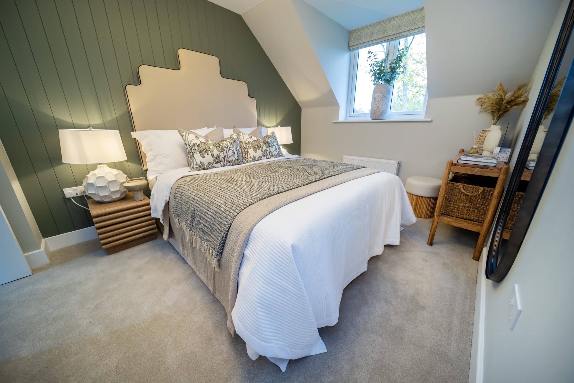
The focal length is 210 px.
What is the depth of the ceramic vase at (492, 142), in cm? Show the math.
Opposite edges: (497, 125), (487, 155)
Actual size ≈ 28.8 cm
Apparent size = √((497 − 487)² + (155 − 125)²) = 32 px
Distance = focal length × actual size / apparent size = 210 × 28.8 / 32 = 189.0 cm
